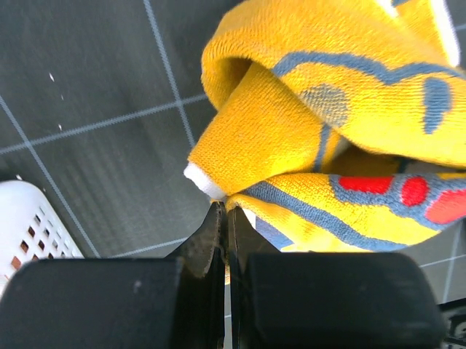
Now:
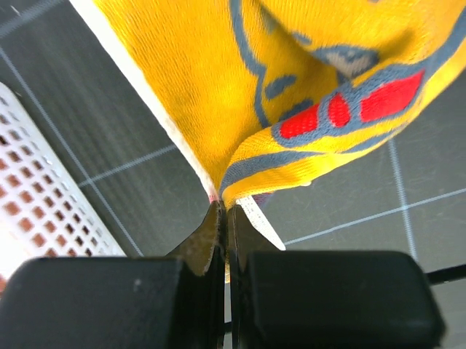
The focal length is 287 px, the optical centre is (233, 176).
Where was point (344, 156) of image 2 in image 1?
hidden
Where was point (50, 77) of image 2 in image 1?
[81, 179]
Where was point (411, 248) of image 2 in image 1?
hidden
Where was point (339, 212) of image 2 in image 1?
hidden
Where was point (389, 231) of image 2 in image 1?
hidden
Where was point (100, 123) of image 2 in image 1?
[121, 218]
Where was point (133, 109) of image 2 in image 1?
[155, 210]
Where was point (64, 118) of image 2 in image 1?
[87, 211]
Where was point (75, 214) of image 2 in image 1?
hidden
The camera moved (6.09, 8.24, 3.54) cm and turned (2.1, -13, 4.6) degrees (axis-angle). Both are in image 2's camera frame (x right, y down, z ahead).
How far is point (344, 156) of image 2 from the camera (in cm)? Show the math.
Match in image 1: hidden, so can't triangulate
Estimated depth ~ 13.4 cm
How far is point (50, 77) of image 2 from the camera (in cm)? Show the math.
Match in image 1: (81, 179)
Lens distortion: small
With the camera's turn undone = (81, 179) rotated by (-2.1, 13, -4.6) degrees = (157, 198)
Parallax in y = 198 - 77 = 121 px
Pixels from centre = 198 - 176 = 22 px
Depth = (focal length * move down - pixels from centre * move ahead) / parallax = (287 * 8.24 - 22 * 3.54) / 121 = (2364.88 - 77.88) / 121 = 2287 / 121 = 18.9 cm
